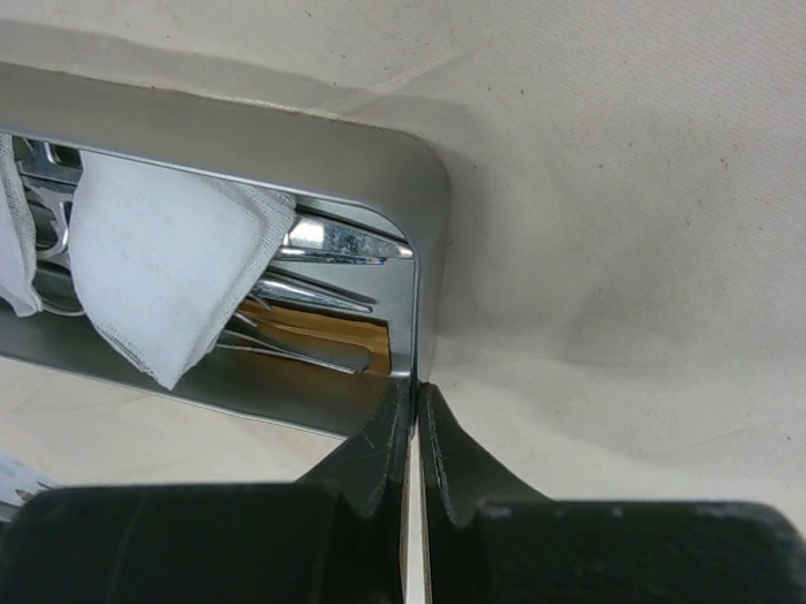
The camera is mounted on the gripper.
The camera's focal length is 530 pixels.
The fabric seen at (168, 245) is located 7.5 cm from the end effector's fingertips.
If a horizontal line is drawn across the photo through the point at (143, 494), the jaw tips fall above it.
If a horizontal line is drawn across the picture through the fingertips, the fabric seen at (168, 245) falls above it.
